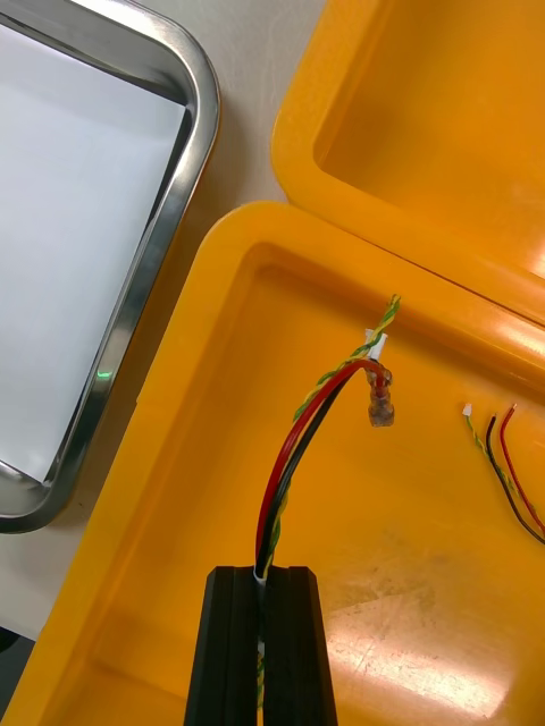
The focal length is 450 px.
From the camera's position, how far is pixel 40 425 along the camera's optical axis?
24.8 cm

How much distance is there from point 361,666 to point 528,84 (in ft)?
1.087

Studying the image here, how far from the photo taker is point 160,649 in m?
0.273

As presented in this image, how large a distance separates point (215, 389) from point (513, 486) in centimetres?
17.4

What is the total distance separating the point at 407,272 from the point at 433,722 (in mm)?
286

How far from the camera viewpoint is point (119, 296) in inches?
9.15

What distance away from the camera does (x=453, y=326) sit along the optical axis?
0.558 ft

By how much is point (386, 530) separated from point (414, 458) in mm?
45

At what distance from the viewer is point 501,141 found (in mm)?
216

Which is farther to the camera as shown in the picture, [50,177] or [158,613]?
[158,613]

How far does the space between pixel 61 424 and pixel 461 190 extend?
243mm

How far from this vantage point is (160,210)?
0.652 ft

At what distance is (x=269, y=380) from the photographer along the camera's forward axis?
241mm

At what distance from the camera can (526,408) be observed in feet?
0.785

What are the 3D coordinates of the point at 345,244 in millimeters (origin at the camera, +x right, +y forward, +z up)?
(30, 164, 43)

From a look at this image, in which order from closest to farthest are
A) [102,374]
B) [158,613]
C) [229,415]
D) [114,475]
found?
[114,475]
[102,374]
[229,415]
[158,613]

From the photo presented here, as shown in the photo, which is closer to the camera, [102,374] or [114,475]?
[114,475]

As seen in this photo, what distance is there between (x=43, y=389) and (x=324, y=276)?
0.548 feet

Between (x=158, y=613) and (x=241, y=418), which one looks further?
(x=158, y=613)

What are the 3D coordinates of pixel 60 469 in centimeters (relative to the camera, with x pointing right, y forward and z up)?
(-10.1, 22.3, -5.3)

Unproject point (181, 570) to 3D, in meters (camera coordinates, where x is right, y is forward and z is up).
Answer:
(-0.048, 0.262, -0.122)

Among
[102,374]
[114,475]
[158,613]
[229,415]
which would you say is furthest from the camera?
[158,613]

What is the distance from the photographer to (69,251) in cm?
23.1
